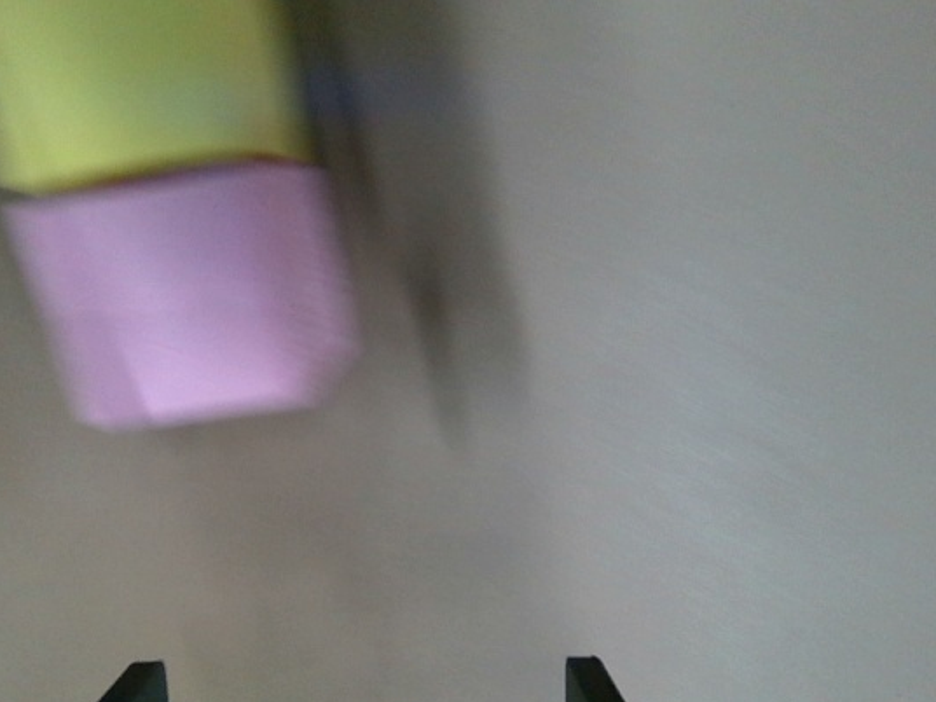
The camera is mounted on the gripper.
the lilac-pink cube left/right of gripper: left
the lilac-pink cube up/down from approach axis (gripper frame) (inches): up 4
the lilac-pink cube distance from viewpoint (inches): 6
